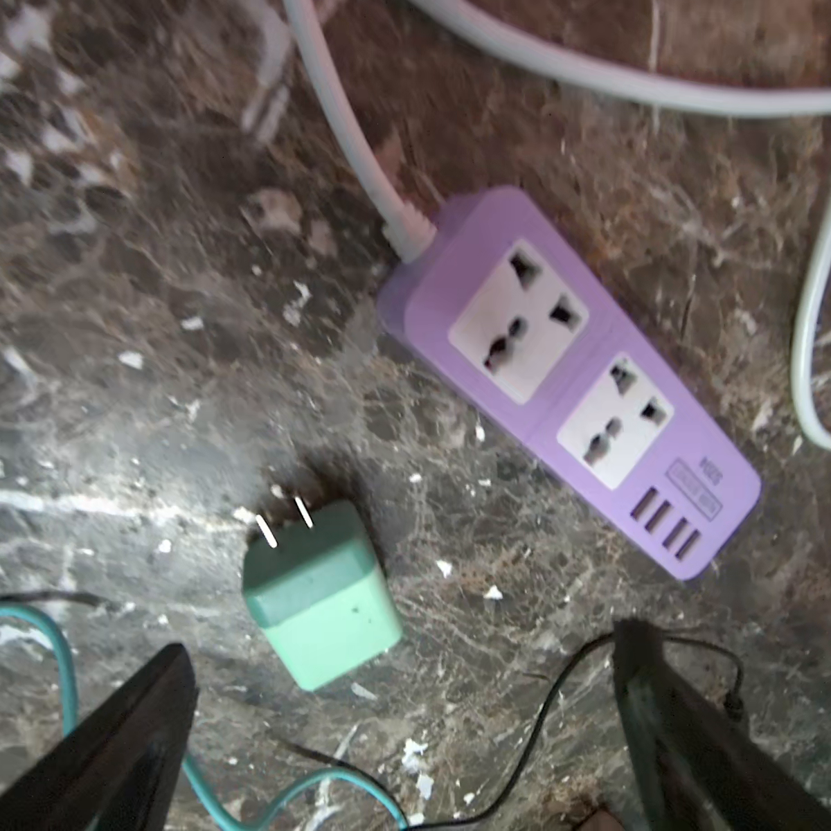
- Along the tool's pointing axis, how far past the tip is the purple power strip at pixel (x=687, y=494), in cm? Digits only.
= 7.6
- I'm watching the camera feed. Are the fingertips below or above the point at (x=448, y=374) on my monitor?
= Below.
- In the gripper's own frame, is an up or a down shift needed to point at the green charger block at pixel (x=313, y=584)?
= down
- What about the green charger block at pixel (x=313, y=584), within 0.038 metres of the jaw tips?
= No.
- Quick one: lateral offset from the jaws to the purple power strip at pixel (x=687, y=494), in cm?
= 10.5 to the right
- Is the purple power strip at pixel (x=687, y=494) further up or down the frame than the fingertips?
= Up.
